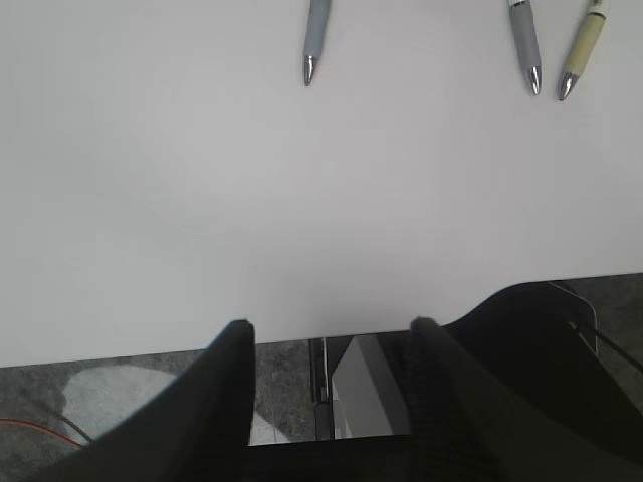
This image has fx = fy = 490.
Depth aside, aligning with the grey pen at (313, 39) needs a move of 0 in left and 3 in up.
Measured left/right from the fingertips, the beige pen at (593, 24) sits 6 in right.
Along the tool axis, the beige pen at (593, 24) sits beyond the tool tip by 9 in.
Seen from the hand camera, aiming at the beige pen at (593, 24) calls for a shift up.
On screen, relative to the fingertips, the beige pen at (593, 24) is higher.
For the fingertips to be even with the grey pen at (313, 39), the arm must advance 8 in.
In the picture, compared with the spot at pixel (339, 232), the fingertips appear lower.
